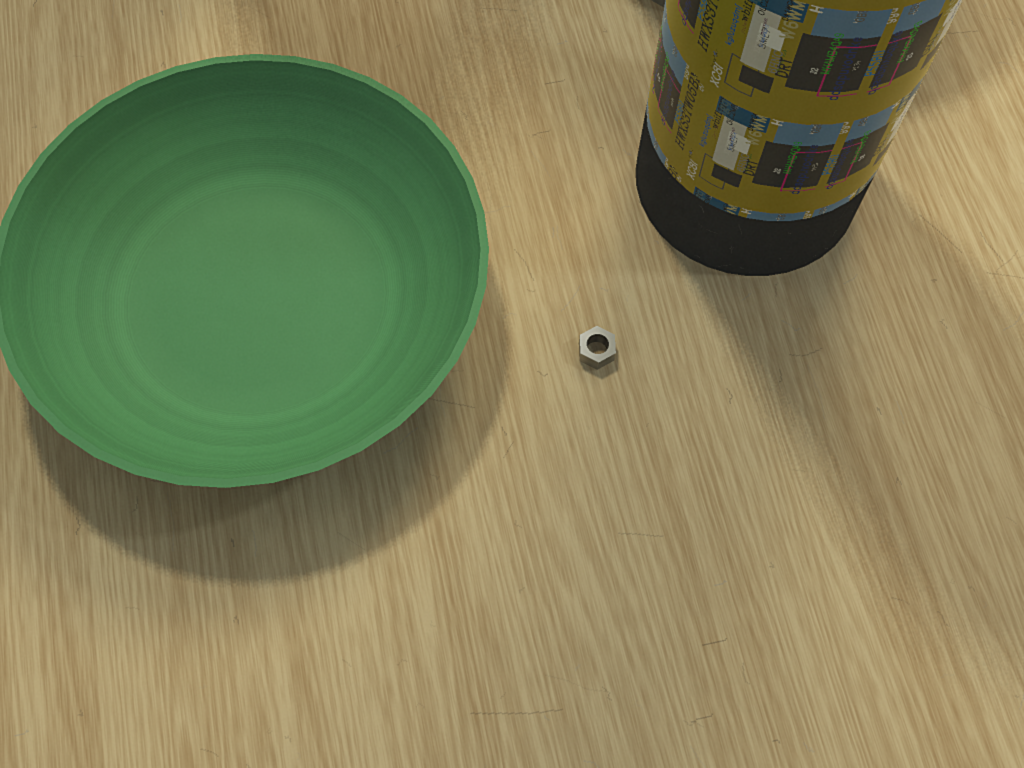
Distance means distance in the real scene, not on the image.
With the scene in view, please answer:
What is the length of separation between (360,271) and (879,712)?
0.239m

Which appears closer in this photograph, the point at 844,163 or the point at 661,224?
the point at 844,163

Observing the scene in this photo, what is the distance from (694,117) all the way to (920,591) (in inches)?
6.99

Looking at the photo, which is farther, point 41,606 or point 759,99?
point 41,606

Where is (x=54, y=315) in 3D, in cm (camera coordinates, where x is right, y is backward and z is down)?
(-16.2, -44.2, -2.4)

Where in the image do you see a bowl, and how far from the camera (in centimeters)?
(240,270), 46.7 centimeters

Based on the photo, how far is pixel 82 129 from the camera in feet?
1.496

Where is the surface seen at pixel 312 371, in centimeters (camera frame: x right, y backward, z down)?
(-7.2, -45.1, -0.5)

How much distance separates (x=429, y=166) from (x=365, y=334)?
6.7 centimetres

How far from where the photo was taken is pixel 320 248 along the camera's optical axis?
1.546ft

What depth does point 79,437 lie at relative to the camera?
0.405 meters

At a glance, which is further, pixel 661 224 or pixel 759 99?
pixel 661 224

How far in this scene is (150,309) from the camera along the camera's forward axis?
0.460 m

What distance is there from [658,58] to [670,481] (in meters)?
0.146

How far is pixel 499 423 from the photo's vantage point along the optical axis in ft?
1.469

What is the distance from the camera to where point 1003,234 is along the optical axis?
0.482 m

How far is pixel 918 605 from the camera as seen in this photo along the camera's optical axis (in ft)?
1.387

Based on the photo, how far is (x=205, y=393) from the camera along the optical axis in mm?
447
